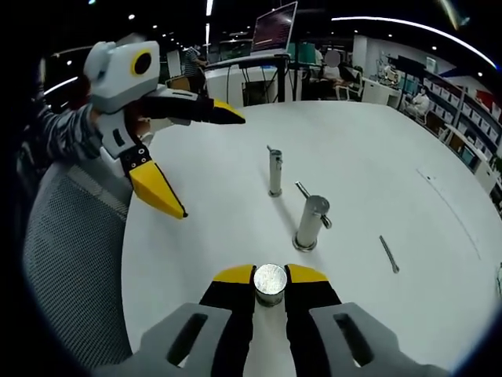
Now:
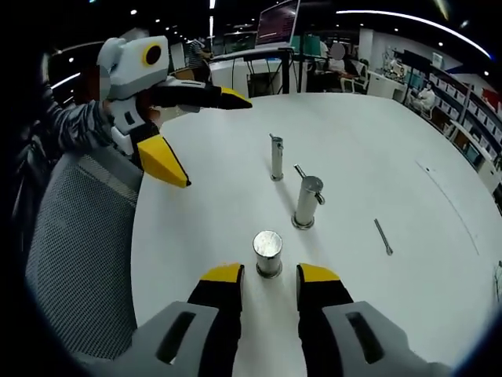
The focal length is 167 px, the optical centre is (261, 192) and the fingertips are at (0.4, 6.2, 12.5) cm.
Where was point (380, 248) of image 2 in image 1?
[385, 266]
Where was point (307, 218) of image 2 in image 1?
[310, 240]
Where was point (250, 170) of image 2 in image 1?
[246, 185]
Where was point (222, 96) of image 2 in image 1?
[214, 109]
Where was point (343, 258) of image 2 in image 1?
[348, 279]
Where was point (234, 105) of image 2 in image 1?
[226, 120]
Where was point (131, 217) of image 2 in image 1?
[122, 232]
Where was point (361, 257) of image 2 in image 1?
[367, 277]
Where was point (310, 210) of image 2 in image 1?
[313, 232]
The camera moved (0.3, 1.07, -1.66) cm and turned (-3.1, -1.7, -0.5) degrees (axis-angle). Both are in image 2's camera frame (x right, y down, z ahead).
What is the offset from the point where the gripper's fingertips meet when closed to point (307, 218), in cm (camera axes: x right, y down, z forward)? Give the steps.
In image 1: (310, 240)
Lens distortion: too large to triangulate
Depth ~ 16.8 cm
Right of the camera ~ 4.9 cm
Down from the camera ~ 2.8 cm
From the fingertips = (right, down, depth) - fingertips = (4.9, 2.8, 16.8) - (0.4, 6.2, 12.5) = (4.5, -3.4, 4.3) cm
If I closed now, would that point be between the fingertips? no
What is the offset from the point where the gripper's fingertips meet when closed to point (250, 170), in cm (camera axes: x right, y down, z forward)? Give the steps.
In image 1: (246, 185)
Lens distortion: small
Corrected for the turn = (246, 185) rotated by (3.1, 1.7, 0.5) degrees = (251, 176)
Shift in y = 176 - 170 = 6 px, too small to triangulate
Depth ~ 25.0 cm
Right of the camera = (x - centre x) * depth / focal length = (250 - 261) * 25.0 / 167 = -1.6 cm
Down from the camera = (y - centre y) * depth / focal length = (170 - 192) * 25.0 / 167 = -3.3 cm
From the fingertips = (right, down, depth) - fingertips = (-1.6, -3.3, 25.0) - (0.4, 6.2, 12.5) = (-2.0, -9.5, 12.5) cm
If I closed now, would that point be between the fingertips? no
